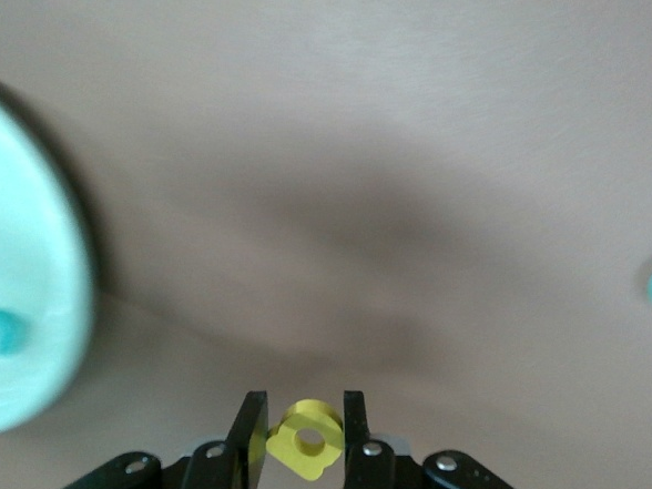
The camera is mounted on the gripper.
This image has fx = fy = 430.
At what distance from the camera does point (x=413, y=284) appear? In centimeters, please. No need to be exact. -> 20 cm
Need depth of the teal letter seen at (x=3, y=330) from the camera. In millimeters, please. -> 215 mm
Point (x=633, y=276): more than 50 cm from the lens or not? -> no
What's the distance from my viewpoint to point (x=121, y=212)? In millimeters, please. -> 205 mm
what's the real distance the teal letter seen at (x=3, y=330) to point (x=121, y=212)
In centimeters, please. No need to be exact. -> 9 cm
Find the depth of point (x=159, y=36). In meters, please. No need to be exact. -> 0.18 m
